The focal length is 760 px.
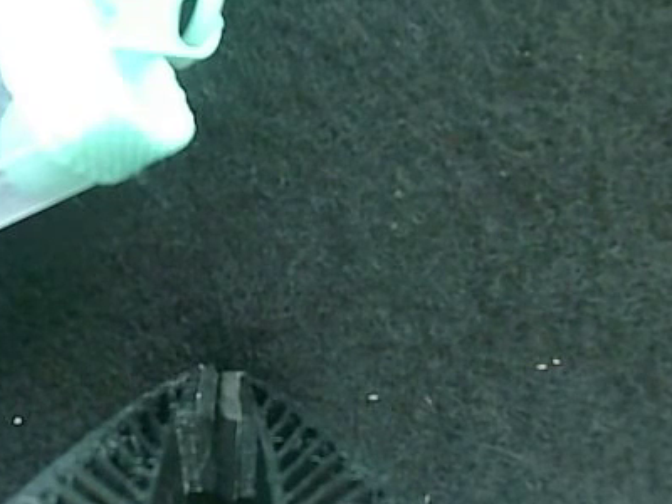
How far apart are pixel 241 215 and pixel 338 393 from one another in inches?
1.52

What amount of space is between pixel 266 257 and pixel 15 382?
5.4 cm

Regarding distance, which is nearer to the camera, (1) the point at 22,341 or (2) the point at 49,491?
(2) the point at 49,491

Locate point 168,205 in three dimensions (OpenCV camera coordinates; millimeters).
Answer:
(-31, -9, 140)

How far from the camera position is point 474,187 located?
0.466 feet

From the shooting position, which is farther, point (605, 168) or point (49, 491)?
point (605, 168)

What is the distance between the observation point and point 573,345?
0.144 metres

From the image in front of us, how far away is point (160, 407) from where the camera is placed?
0.403 ft

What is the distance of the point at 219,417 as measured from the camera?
0.421ft

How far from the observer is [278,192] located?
141 millimetres

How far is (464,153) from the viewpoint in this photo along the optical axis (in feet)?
0.464

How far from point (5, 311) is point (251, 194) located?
0.052m

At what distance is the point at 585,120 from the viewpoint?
142mm

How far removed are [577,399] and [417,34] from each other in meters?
0.073

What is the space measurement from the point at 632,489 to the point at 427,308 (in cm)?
5.2

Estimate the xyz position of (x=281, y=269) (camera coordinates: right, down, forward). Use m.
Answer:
(-0.010, 0.003, 0.142)

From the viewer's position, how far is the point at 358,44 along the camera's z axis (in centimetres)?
14.0

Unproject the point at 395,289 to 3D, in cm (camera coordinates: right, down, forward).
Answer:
(1.1, 0.7, 14.3)

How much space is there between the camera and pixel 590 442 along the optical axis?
14.6 cm

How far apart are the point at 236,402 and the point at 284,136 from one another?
4.9 centimetres
